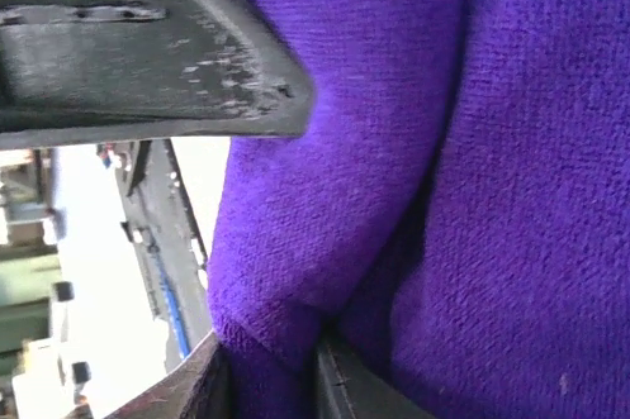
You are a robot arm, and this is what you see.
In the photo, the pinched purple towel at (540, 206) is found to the right of the gripper.
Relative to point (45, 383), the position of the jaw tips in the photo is higher.
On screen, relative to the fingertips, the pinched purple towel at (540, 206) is higher.
